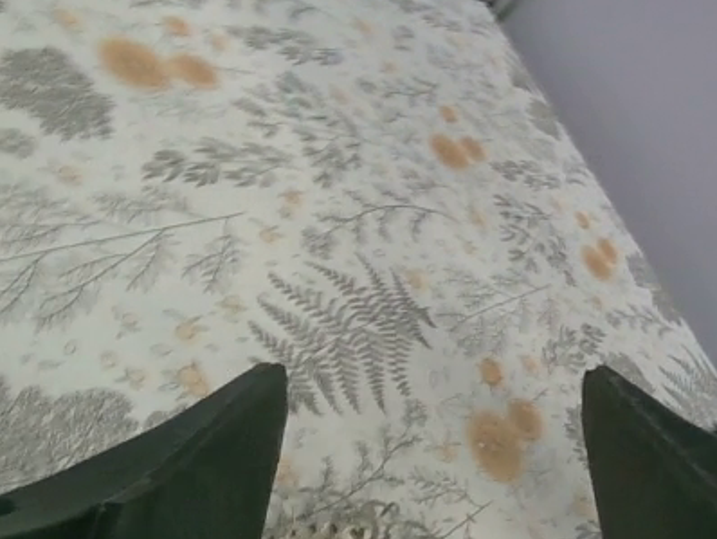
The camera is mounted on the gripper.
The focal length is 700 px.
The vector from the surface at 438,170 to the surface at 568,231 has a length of 161 mm.
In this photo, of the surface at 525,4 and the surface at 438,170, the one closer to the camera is the surface at 438,170.
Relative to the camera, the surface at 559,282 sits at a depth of 582 mm.
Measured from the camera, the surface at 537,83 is 801 mm away.
